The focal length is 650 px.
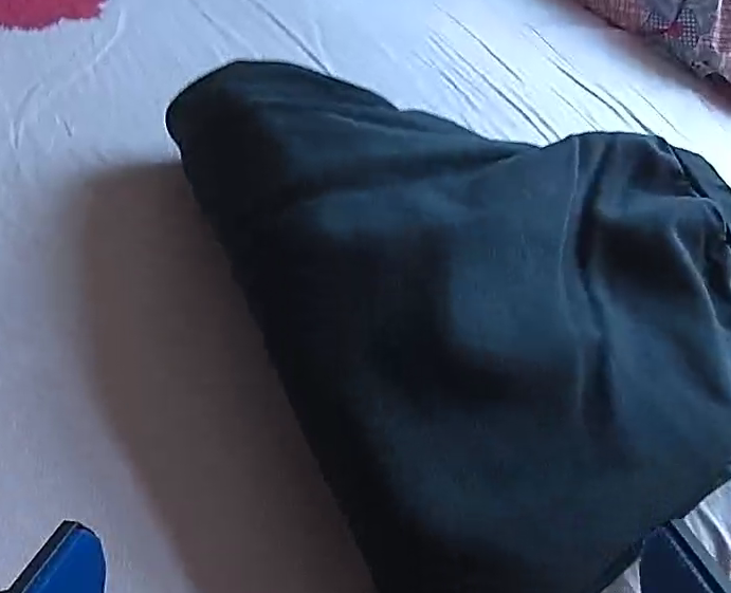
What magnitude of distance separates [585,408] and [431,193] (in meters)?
0.10

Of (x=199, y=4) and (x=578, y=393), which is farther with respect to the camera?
(x=199, y=4)

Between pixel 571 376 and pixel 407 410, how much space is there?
0.192 ft

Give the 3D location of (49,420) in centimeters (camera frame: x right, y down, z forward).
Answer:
(-10.1, 3.8, 18.8)

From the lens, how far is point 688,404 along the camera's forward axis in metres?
0.22

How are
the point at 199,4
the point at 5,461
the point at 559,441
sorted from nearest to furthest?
the point at 5,461 → the point at 559,441 → the point at 199,4

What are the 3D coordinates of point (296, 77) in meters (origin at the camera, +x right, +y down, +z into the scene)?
(-0.029, -0.093, 0.265)

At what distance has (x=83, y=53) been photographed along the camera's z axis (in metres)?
0.32

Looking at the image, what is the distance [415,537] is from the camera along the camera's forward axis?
172 millimetres

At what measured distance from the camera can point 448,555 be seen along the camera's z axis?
17.0 cm

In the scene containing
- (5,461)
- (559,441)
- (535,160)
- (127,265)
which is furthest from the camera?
(535,160)

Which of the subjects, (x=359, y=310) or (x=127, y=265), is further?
(x=127, y=265)

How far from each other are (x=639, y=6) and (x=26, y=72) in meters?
0.77

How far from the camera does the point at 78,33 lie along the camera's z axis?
332 millimetres

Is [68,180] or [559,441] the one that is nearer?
[559,441]

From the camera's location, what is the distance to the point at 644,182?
304 millimetres

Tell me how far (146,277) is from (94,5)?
0.23 meters

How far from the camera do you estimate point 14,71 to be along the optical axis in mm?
290

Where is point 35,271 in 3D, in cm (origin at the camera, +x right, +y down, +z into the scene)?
(-12.3, -1.1, 22.0)

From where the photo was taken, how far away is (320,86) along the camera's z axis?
0.27 metres

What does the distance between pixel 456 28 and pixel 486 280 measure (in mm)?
403

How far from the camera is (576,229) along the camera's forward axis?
0.26 metres

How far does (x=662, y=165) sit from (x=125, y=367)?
0.904ft
